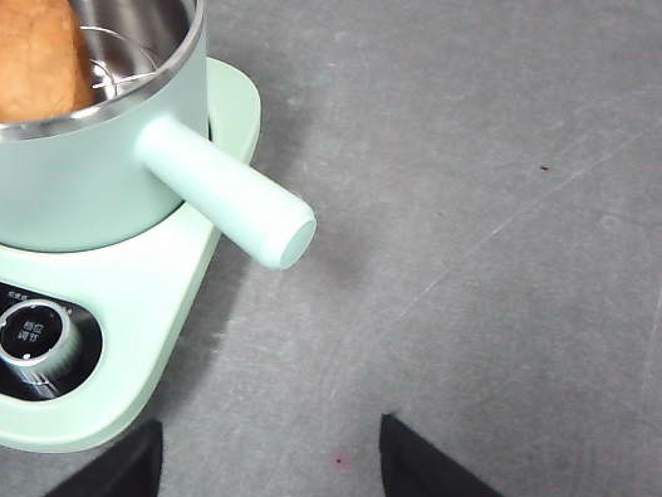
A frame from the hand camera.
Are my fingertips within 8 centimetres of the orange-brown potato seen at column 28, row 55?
no
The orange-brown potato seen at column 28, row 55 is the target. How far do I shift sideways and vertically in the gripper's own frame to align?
10.4 centimetres to the left, then 8.1 centimetres up
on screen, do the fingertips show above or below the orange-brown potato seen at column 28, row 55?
below
